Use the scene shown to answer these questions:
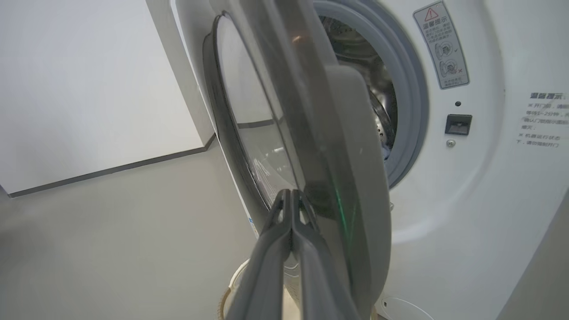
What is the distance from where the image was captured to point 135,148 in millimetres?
1565

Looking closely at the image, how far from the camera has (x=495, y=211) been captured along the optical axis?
212mm

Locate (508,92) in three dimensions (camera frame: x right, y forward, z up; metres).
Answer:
(0.179, 0.168, 0.055)

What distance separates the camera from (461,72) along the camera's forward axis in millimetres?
193

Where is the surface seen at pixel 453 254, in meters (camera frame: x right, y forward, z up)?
(0.206, 0.263, -0.116)

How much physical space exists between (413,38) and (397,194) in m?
0.191

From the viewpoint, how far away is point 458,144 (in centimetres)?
22.1

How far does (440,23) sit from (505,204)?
0.592 ft

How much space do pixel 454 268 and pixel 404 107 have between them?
0.214m

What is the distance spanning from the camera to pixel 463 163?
224 millimetres

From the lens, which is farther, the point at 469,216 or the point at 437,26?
the point at 469,216

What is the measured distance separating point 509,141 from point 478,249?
133 millimetres

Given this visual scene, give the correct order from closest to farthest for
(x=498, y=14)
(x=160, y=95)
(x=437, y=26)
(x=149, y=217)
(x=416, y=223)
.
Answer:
(x=498, y=14), (x=437, y=26), (x=416, y=223), (x=149, y=217), (x=160, y=95)

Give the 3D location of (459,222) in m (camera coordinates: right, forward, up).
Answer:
(0.196, 0.241, -0.069)

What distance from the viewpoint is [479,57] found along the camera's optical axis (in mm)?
175

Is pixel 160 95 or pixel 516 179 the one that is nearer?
pixel 516 179

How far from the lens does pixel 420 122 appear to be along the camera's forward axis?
237 millimetres

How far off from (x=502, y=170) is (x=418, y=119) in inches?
3.47

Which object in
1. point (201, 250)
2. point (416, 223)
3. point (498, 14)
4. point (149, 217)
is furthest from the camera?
point (149, 217)

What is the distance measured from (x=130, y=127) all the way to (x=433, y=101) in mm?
1785

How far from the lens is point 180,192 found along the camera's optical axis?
1159 millimetres

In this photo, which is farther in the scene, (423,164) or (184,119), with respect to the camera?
(184,119)

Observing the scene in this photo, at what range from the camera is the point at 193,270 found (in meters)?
0.687
